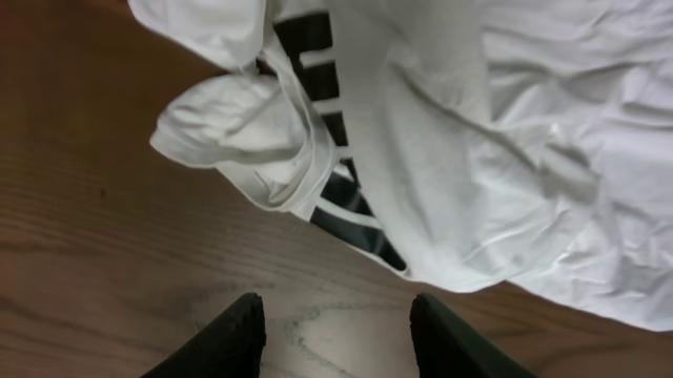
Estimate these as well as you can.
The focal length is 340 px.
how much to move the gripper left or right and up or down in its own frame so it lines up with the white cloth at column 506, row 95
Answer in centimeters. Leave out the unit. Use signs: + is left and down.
(-12.8, -2.3)
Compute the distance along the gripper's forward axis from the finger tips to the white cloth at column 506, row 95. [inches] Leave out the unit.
7.7
